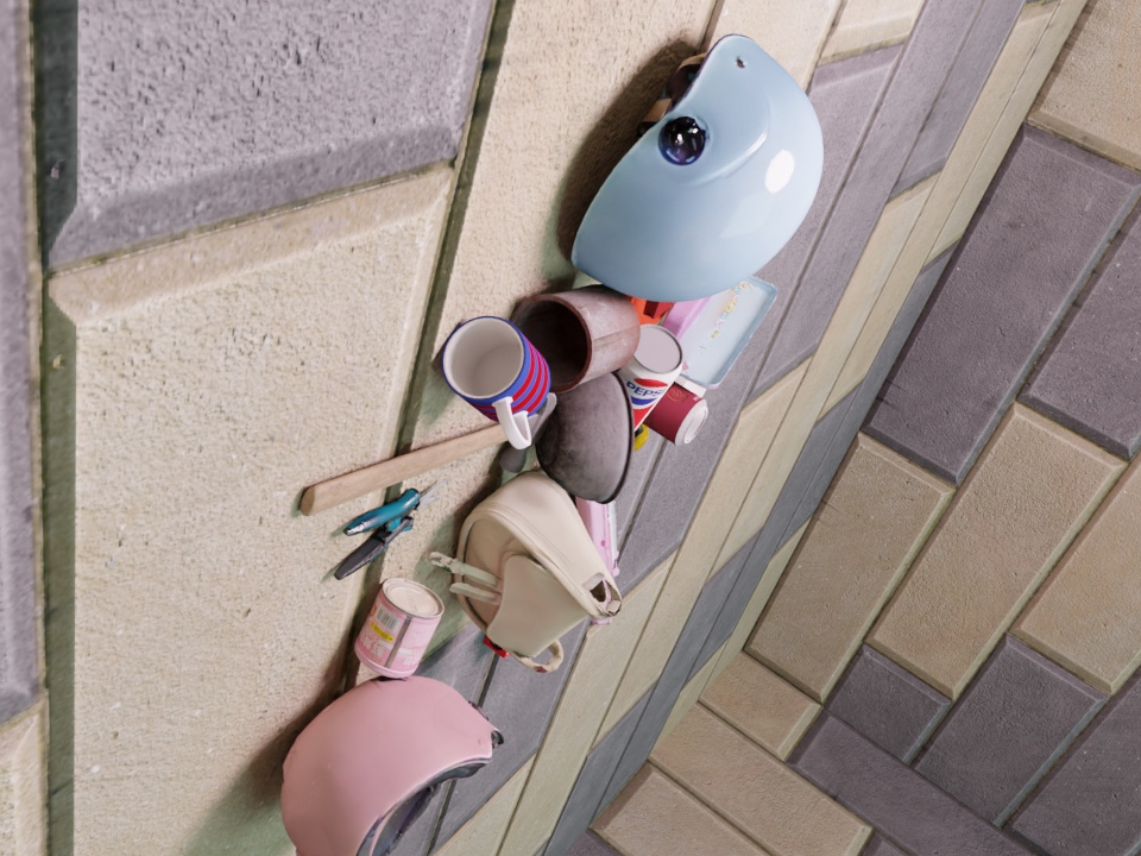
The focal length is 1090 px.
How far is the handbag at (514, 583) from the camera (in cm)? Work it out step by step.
Opposite edges: (464, 520), (561, 659)
True span across the view ≈ 18.3 cm
Apparent span = √((561 - 464)² + (659 - 520)²) = 169 px
Distance = focal length × true span / apparent span = 1090 × 18.3 / 169 = 118.0 cm
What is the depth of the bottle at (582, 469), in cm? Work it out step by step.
Opposite edges: (535, 454), (633, 454)
True span across the view ≈ 11.7 cm
Apparent span = 633 - 535 = 98 px
Distance = focal length × true span / apparent span = 1090 × 11.7 / 98 = 130.1 cm
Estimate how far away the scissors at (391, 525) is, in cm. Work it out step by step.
Opposite edges: (332, 573), (438, 482)
True span across the view ≈ 12.8 cm
Apparent span = √((438 - 332)² + (573 - 482)²) = 140 px
Distance = focal length × true span / apparent span = 1090 × 12.8 / 140 = 99.7 cm
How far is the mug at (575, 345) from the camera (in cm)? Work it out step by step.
Opposite edges: (536, 348), (634, 306)
True span across the view ≈ 10.1 cm
Apparent span = √((634 - 536)² + (348 - 306)²) = 107 px
Distance = focal length × true span / apparent span = 1090 × 10.1 / 107 = 102.9 cm
